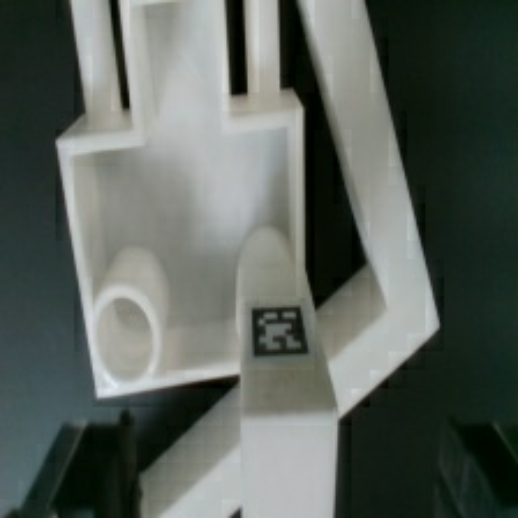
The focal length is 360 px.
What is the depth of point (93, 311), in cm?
16.7
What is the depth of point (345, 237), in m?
0.200
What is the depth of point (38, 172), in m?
0.178
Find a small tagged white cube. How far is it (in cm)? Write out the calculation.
Pixel: (287, 405)
Opposite edges: (241, 408), (336, 408)
Span in the image = 336 - 241 = 95 px
Actual span ≈ 3.0 cm
Distance = focal length * actual span / span in the image = 360 * 3.0 / 95 = 11.4 cm
